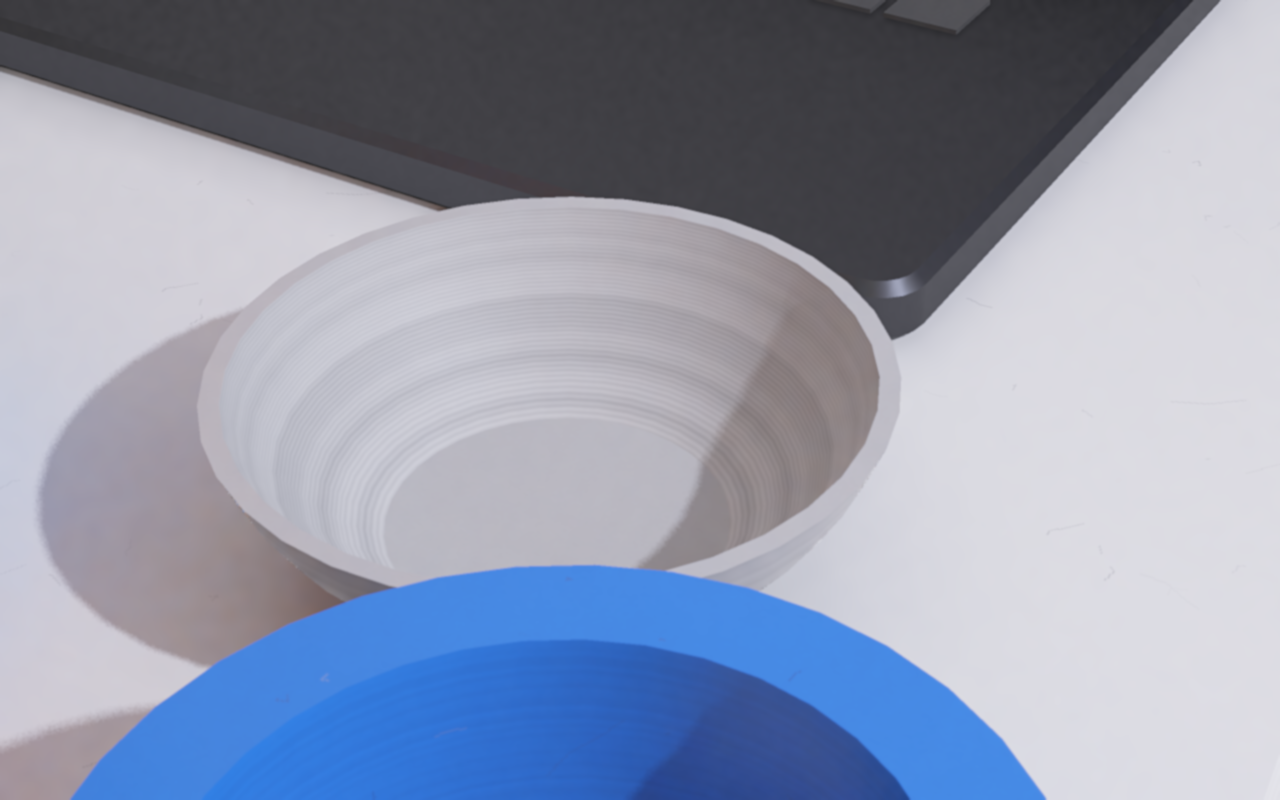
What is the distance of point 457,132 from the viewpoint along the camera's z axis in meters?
0.404

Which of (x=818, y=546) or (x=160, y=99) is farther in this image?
(x=160, y=99)

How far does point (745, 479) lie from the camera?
328 mm

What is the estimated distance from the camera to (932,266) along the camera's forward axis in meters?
0.366

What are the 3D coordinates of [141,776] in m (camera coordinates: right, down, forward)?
(-0.050, 0.038, 0.221)

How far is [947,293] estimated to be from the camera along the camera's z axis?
0.374 m

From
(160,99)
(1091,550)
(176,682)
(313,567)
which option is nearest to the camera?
(313,567)

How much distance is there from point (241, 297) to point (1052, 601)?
0.153 meters

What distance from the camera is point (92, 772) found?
221mm

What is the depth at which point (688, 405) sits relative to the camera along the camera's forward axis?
34.1 cm

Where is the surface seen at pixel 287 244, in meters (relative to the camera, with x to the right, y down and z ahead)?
(-0.064, -0.028, 0.396)

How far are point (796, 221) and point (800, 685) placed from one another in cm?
15.9

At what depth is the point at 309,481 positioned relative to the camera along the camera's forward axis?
31.9 centimetres

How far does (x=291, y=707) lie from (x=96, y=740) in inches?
2.97

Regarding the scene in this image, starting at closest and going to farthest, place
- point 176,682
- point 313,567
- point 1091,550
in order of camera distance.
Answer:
1. point 313,567
2. point 176,682
3. point 1091,550

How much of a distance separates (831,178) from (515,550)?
10.7cm

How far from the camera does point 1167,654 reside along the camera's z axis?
0.304 m

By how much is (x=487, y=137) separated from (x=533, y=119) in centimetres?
1.1

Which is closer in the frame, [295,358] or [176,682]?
[176,682]

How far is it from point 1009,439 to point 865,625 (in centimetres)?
5.1

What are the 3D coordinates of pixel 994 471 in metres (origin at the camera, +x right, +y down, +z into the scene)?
(0.055, 0.011, 0.338)

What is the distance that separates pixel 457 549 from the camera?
0.318 metres

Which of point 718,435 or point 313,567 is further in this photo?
point 718,435
